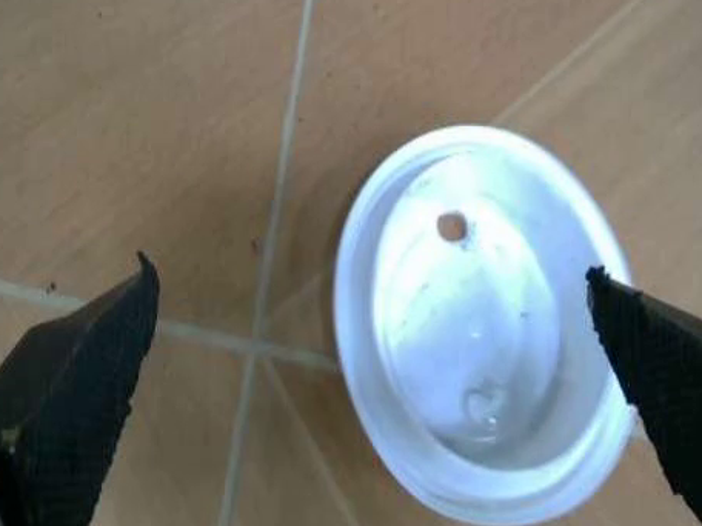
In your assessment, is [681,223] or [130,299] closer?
[130,299]

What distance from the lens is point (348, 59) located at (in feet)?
0.712

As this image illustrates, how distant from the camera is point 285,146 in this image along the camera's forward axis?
0.660 ft

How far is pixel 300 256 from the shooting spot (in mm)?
192

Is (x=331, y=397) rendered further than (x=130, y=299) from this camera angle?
Yes

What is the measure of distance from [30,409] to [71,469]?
13 mm

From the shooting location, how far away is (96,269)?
0.174 meters

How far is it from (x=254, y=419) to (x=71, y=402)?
0.334 feet

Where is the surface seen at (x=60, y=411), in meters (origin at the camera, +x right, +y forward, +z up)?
(-0.046, 0.076, -0.018)

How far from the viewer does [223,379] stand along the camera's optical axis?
0.177m

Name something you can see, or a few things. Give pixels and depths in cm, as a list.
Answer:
- white disc (485, 322): 19.2 cm

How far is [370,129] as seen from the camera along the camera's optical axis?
0.211 m

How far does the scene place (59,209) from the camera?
0.177 meters

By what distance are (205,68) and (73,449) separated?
14.9 cm

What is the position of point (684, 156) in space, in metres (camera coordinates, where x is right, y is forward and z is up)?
(0.148, 0.232, 0.036)

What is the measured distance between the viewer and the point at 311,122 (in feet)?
0.677

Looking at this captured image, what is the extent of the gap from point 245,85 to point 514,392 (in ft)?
0.451
